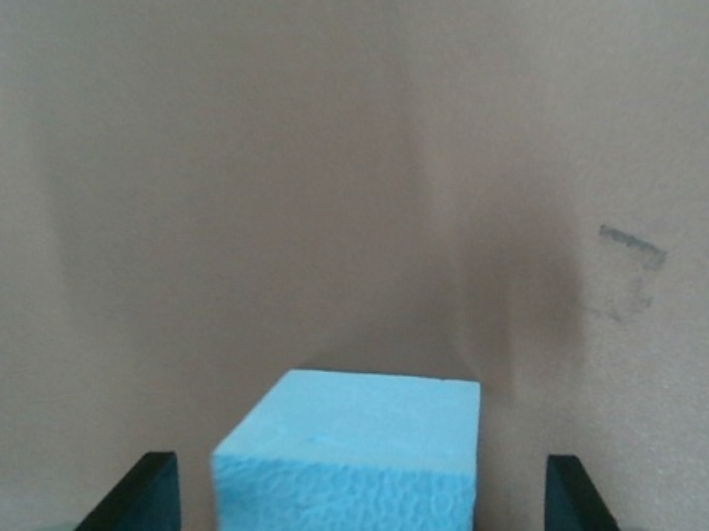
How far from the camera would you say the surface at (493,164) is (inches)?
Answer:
7.0 inches
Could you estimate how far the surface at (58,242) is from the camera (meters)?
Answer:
0.215 meters
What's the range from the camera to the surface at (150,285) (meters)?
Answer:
0.209 meters
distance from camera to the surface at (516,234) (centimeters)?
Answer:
17.9 centimeters
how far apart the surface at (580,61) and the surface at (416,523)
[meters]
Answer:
0.127 meters
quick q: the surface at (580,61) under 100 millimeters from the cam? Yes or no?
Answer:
no
